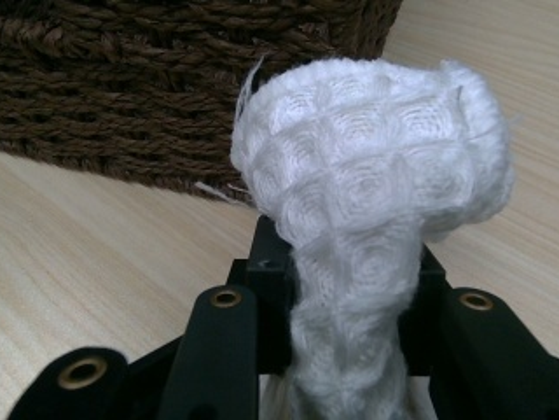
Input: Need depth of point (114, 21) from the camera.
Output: 4.5 in.
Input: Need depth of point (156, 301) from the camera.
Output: 5.9 in.
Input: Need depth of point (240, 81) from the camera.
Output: 4.4 in.
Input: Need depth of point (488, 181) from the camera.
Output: 2.6 in.
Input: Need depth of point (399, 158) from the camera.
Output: 2.6 in.
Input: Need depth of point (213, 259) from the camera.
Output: 6.3 in.
